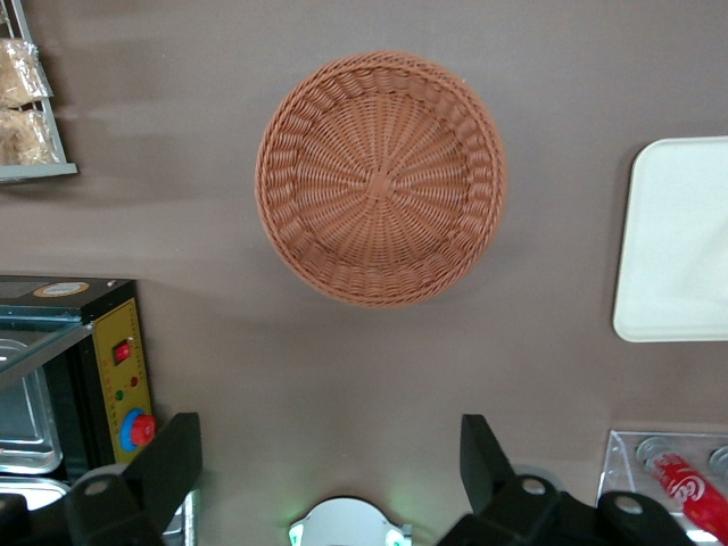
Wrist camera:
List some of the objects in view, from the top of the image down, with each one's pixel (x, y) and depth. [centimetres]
1. clear plastic food package: [25, 137]; 53.5 cm
2. brown wicker basket: [381, 176]; 55.0 cm
3. white rectangular tray: [672, 281]; 58.1 cm
4. black and yellow oven: [75, 399]; 52.6 cm
5. metal tray: [29, 435]; 57.1 cm
6. metal tray: [39, 493]; 58.8 cm
7. red soda bottle: [702, 504]; 54.3 cm

